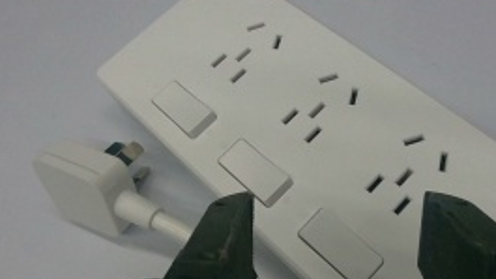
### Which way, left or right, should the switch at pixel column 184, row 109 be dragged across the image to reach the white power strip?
Right.

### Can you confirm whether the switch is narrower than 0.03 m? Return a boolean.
True

